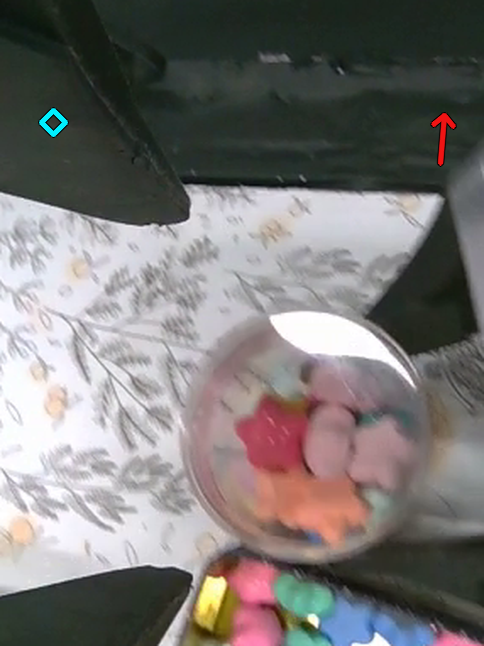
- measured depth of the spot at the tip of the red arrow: 31.9 cm
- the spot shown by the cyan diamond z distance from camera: 10.0 cm
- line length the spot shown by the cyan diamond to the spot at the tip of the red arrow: 25.9 cm
